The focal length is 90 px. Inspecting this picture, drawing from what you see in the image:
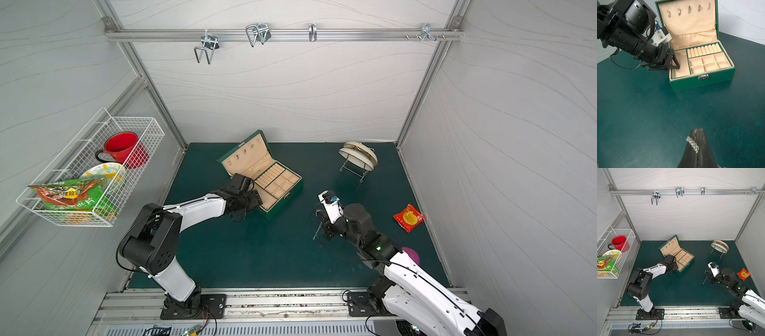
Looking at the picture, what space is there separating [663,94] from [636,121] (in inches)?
4.69

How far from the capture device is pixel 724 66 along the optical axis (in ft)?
1.096

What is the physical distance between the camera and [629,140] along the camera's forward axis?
0.990 ft

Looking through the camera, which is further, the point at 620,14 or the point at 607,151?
the point at 607,151

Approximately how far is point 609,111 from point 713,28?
51.0cm

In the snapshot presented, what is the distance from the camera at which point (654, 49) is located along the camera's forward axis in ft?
0.953

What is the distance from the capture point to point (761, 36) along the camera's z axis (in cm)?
41.9

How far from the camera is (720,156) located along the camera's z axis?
22.8cm

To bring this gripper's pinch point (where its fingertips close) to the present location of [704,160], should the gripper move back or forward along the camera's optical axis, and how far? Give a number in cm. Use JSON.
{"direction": "back", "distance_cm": 3.4}

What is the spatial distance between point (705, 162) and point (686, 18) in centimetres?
42.3

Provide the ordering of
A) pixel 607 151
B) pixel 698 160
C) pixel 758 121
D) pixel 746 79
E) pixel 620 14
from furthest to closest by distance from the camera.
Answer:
pixel 746 79
pixel 607 151
pixel 758 121
pixel 620 14
pixel 698 160

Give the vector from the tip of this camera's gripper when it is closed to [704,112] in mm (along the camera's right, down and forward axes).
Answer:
(65, 37, 208)

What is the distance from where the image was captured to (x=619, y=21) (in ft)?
0.695

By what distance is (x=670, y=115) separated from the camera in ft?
1.051

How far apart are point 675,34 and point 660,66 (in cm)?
17.1

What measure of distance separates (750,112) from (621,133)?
40.5 cm

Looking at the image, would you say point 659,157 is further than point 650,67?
No

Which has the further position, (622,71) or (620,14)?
(622,71)

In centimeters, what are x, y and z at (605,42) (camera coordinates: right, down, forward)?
(-15.9, -8.4, 22.7)

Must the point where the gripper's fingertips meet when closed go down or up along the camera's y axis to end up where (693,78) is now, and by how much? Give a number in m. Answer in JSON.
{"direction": "up", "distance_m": 0.068}

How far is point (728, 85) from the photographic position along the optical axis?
343 mm

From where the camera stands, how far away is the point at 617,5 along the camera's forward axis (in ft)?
0.656

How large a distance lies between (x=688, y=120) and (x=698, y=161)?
24.2 centimetres

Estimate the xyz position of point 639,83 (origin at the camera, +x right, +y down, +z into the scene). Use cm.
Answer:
(-17.1, -0.1, 43.2)

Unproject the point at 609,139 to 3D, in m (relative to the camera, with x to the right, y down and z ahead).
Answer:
(-0.211, 0.154, 0.316)

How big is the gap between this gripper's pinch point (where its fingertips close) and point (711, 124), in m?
0.208

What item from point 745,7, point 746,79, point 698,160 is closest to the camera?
point 698,160
